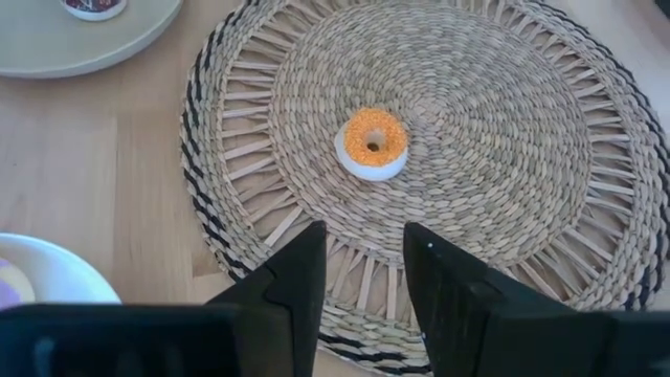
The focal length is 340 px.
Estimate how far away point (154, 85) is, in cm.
25.8
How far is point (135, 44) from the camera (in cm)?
24.8
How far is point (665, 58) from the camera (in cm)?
30.4
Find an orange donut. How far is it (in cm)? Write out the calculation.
Position in the image: (375, 135)
Edge pixels: (344, 137), (406, 137)
Size in pixels = 406 - 344 = 62 px
Actual size ≈ 4.2 cm
Distance = focal length × actual size / size in pixels = 340 × 4.2 / 62 = 23.0 cm
